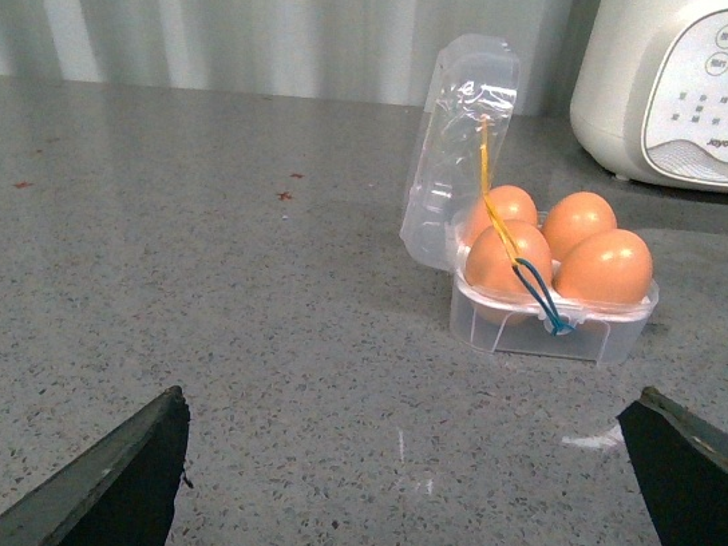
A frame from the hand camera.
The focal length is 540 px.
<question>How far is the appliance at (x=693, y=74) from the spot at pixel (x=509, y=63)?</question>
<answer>292 mm</answer>
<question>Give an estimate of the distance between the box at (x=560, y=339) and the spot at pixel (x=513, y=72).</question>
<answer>126 mm</answer>
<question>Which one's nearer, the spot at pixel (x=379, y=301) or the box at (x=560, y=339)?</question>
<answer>the box at (x=560, y=339)</answer>
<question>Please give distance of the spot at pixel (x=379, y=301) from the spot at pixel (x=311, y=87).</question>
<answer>511 mm</answer>
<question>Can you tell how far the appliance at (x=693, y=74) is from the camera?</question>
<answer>418 mm</answer>
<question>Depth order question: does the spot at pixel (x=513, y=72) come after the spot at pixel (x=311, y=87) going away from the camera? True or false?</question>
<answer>false</answer>
